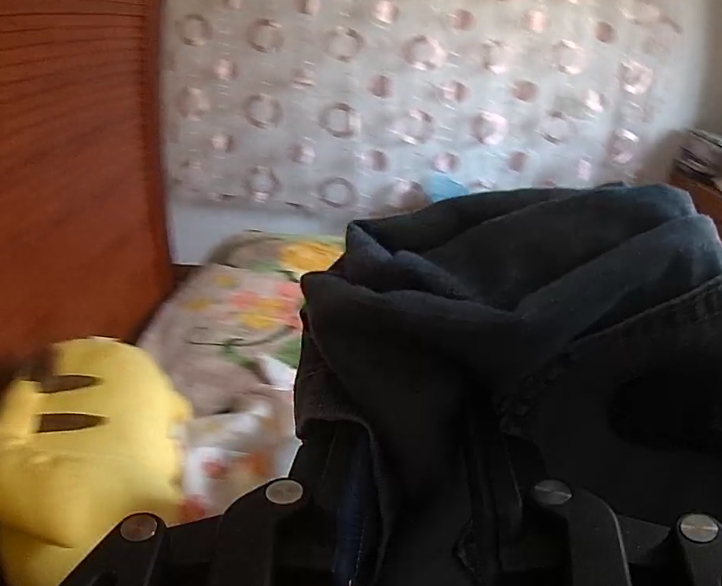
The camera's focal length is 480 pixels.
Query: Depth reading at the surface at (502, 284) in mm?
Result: Approximately 110 mm.
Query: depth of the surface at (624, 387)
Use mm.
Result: Approximately 108 mm.
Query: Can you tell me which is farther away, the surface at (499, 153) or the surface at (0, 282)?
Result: The surface at (499, 153).
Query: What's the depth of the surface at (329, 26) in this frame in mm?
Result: Approximately 1672 mm.
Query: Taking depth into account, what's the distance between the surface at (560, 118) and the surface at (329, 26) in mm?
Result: Approximately 1011 mm.
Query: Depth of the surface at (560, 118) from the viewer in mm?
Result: Approximately 1808 mm.
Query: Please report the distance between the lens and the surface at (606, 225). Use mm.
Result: Approximately 111 mm.
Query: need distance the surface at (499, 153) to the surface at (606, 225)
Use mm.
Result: Approximately 1959 mm.
